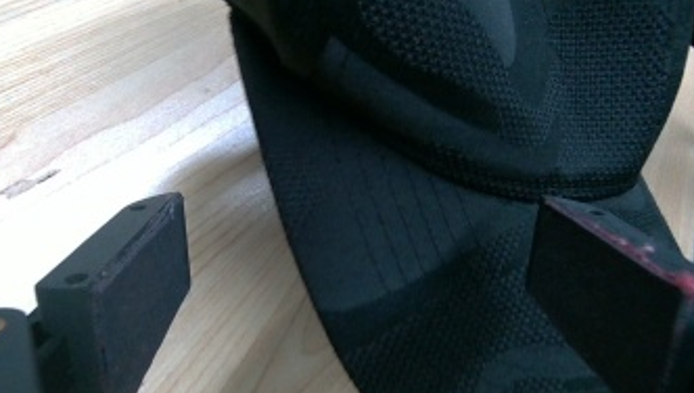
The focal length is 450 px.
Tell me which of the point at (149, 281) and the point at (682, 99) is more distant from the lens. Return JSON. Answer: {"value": "point at (682, 99)"}
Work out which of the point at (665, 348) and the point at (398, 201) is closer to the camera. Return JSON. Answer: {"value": "point at (665, 348)"}
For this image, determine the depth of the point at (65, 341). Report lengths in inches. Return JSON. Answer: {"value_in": 2.4}
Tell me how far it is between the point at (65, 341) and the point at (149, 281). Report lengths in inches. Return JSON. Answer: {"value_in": 0.7}
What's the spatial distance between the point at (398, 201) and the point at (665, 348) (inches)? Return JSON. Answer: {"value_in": 3.4}
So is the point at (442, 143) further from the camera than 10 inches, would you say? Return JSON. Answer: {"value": false}
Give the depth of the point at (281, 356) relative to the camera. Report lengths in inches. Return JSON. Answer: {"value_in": 6.0}
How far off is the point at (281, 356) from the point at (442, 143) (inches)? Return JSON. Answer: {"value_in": 3.5}
